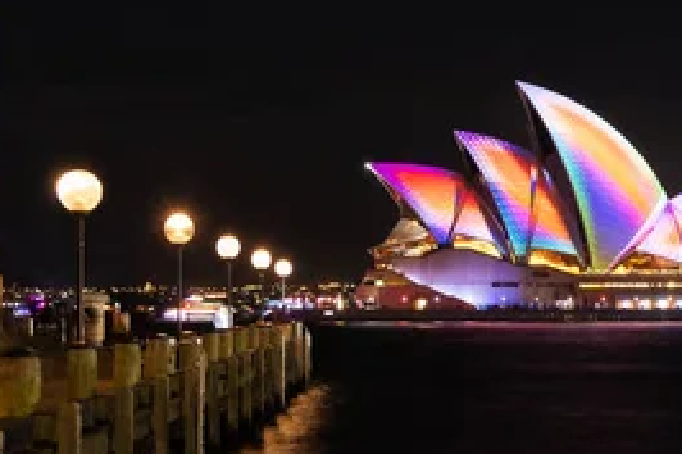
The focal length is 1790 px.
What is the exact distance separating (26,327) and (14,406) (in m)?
34.5

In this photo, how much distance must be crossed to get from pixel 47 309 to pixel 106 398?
163ft

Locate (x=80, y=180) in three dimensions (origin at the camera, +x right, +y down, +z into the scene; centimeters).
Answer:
(-349, -62, 2424)

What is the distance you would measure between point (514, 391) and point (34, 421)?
35634 mm

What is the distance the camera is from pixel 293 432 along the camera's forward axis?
35.3 m

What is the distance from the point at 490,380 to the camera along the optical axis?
185ft

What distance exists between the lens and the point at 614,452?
104ft

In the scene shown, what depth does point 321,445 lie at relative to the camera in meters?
32.5

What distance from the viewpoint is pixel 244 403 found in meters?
34.2

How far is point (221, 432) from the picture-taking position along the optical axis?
1283 inches

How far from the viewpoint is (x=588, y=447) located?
3273 cm

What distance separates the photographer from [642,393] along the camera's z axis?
164 feet

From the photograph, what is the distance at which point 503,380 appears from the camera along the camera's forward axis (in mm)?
56462

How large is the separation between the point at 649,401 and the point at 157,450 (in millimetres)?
25652

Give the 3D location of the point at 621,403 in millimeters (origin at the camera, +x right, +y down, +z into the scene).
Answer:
(7166, 4520, 45294)

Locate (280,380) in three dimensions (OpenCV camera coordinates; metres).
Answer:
(-1.38, 3.55, 41.43)
